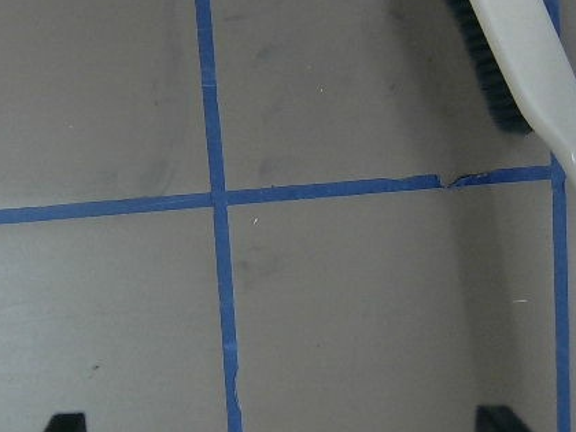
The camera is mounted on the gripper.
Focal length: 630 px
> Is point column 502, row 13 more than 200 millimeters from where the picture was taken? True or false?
true
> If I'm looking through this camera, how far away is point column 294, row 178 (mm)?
That's 435 millimeters.
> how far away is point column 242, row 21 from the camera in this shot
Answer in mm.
I'd say 416 millimeters.
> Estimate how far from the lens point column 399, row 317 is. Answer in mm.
Estimated at 458 millimeters.
